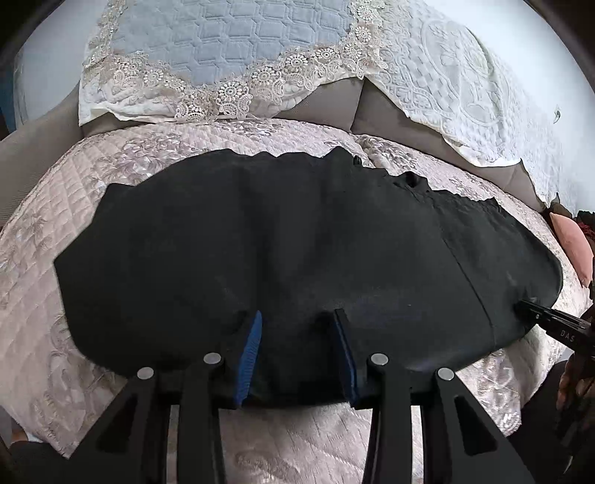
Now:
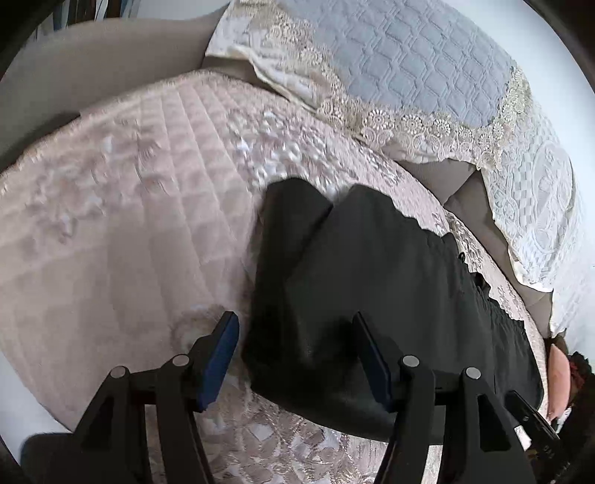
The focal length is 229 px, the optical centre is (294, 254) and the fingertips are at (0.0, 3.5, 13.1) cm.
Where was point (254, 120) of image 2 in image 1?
[113, 158]
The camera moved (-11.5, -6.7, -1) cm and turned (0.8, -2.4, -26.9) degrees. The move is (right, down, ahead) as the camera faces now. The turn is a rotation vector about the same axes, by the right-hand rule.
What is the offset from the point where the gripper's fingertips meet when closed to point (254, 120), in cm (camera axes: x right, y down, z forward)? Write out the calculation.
Match in image 1: (113, 158)
Lens distortion: too large to triangulate
Estimated depth ≈ 26.1 cm
Right of the camera ≈ -5.4 cm
Down from the camera ≈ -17.6 cm
From the fingertips = (right, down, depth) - fingertips = (-5.4, -17.6, 26.1) - (0.0, 3.5, 13.1) = (-5.4, -21.1, 13.0) cm
Would closing now pinch that exact spot? no
